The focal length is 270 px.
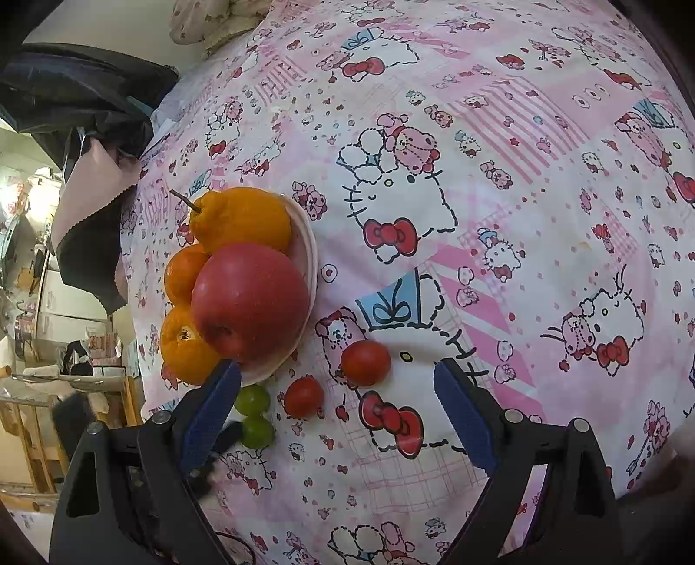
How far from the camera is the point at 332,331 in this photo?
0.21 m

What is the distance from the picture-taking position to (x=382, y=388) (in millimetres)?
183

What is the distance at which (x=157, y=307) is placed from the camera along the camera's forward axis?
362 millimetres

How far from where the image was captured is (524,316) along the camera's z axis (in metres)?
0.14

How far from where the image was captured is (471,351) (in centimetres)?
15.3

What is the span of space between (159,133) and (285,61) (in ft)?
1.73

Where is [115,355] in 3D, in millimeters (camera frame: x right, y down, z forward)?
(-1852, 559, 1625)

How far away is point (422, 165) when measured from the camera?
194 millimetres

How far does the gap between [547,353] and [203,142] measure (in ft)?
1.83

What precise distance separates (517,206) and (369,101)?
0.18 metres

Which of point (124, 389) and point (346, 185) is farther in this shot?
point (124, 389)

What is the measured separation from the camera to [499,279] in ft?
0.49

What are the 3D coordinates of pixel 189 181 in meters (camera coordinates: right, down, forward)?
(-0.261, -0.190, 0.395)

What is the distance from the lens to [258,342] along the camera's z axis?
16.0 cm

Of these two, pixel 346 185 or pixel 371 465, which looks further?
pixel 346 185

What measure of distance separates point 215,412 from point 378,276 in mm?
150

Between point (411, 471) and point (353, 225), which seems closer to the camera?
point (411, 471)
